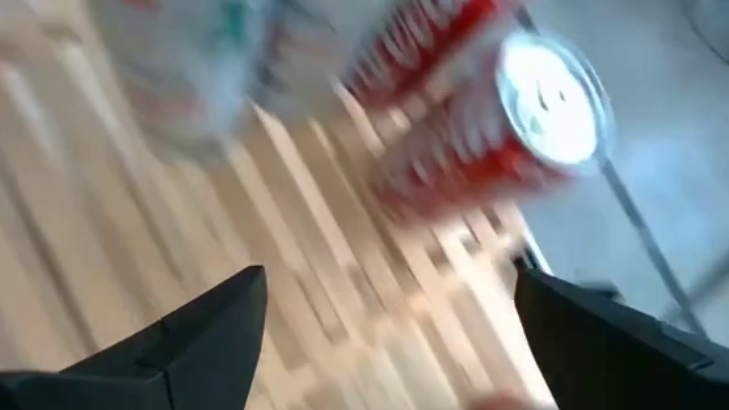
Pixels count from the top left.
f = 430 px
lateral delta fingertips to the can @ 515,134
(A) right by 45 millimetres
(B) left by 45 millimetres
A
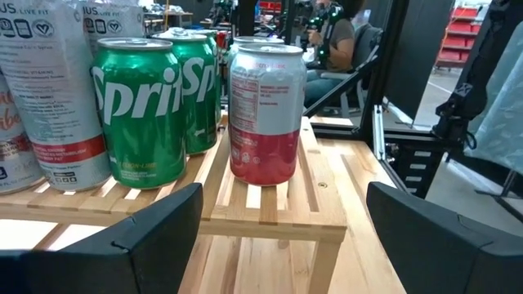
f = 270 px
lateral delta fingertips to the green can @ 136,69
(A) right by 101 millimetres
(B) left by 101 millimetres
B
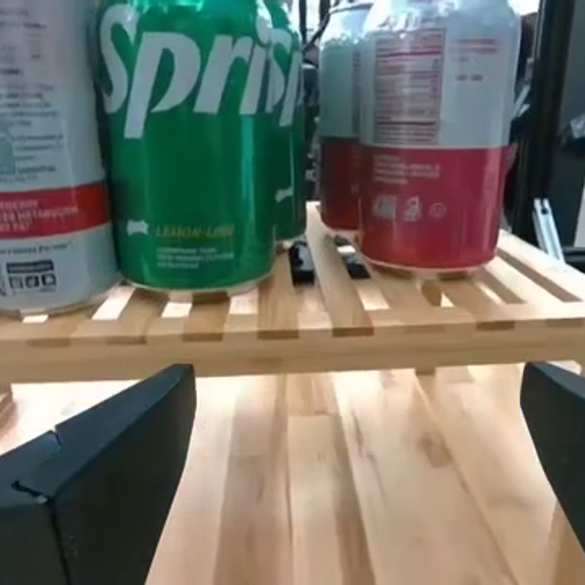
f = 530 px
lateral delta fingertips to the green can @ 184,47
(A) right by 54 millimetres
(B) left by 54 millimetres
B
